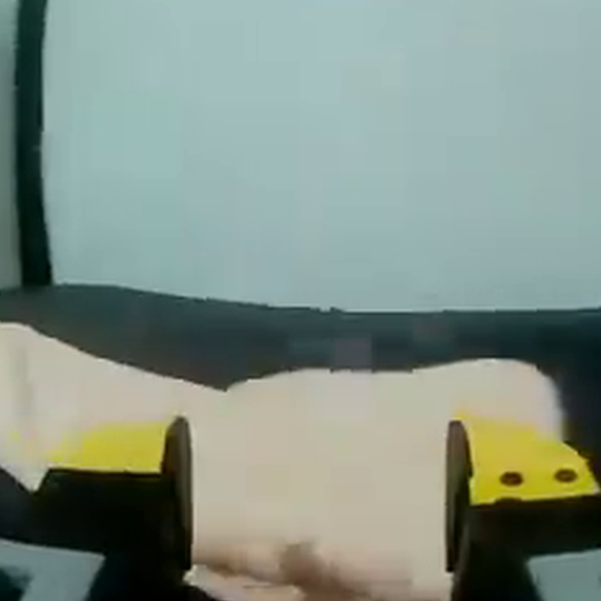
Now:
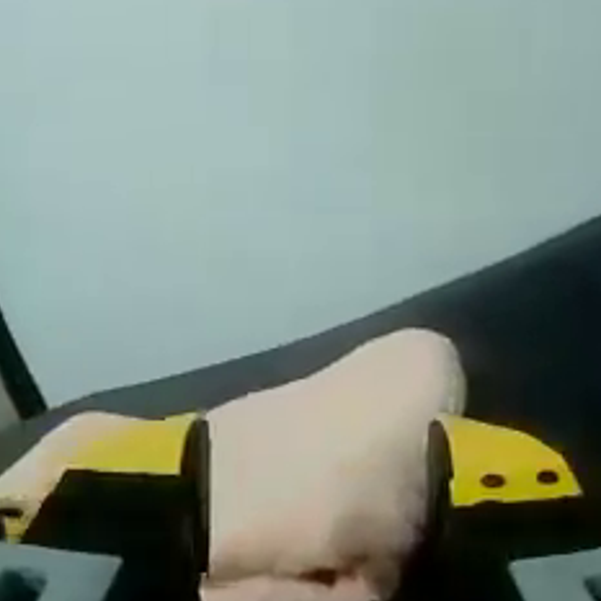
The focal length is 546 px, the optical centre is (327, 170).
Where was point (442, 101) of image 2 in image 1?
[577, 137]
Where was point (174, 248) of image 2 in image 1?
[249, 176]
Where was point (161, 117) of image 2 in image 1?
[286, 43]
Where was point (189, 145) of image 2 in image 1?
[306, 81]
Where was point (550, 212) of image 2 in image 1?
out of view
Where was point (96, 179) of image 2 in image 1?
[194, 79]
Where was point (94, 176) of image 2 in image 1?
[192, 75]
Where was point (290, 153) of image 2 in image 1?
[408, 127]
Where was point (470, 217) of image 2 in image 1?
[560, 258]
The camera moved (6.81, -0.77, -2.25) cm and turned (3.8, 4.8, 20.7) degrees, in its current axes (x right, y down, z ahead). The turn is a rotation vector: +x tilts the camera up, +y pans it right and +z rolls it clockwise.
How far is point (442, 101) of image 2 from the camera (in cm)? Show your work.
Same point in image 1: (577, 137)
Lens distortion: too large to triangulate
Estimated depth ≈ 54.9 cm
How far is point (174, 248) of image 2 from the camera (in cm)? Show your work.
Same point in image 1: (249, 176)
Lens distortion: too large to triangulate
Estimated depth ≈ 72.9 cm
